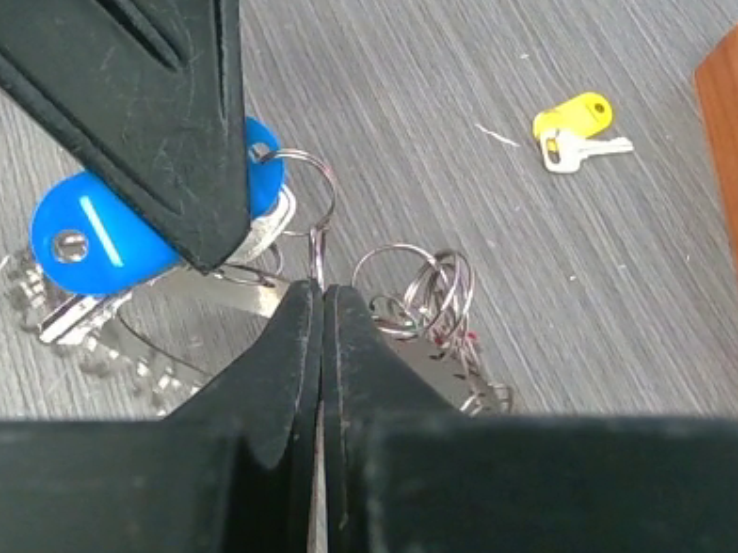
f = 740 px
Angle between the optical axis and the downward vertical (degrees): 21
